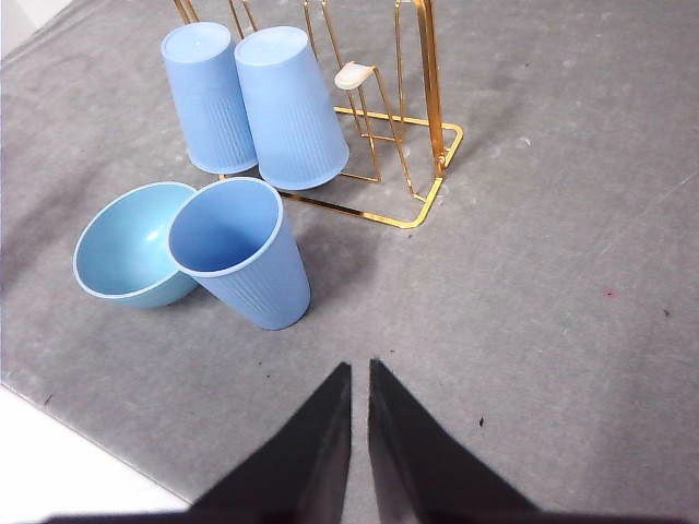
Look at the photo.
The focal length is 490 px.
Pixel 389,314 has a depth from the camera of 388 mm.
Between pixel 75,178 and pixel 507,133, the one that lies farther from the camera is pixel 75,178.
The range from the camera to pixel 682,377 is 316 mm.
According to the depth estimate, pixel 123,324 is 439 mm from the camera.
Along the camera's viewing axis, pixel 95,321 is 449 mm out.
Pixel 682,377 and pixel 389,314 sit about 199 mm from each other.
